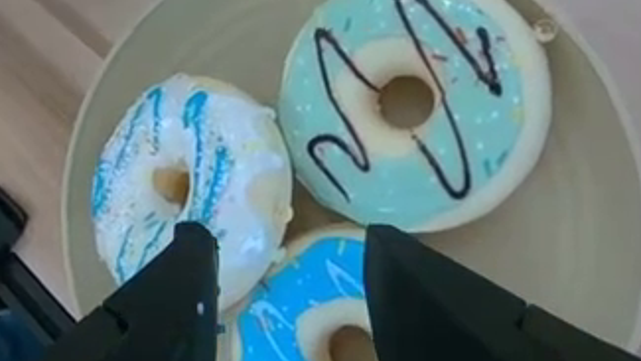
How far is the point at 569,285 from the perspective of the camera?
207 mm

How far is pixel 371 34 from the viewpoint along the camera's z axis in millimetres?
197

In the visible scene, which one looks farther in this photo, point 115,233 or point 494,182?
point 115,233

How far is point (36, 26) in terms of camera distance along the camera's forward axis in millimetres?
274

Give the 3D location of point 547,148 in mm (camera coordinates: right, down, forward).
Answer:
(68, -10, 207)

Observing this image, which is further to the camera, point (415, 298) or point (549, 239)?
point (549, 239)

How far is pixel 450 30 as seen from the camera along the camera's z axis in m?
0.190

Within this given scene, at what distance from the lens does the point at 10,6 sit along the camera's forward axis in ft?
0.911

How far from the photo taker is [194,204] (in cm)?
19.8

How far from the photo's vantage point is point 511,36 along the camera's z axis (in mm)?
187

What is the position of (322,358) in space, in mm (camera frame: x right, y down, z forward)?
(0, 56, 209)

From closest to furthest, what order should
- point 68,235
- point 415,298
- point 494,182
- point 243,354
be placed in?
point 415,298 → point 494,182 → point 243,354 → point 68,235

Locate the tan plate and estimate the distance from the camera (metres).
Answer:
[594, 243], 0.204 metres

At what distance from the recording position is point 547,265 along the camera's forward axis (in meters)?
0.210

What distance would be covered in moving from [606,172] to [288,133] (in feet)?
0.311

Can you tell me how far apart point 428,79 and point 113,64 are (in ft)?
0.390

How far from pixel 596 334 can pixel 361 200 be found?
0.076 m

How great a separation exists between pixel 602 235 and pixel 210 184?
11.7 cm
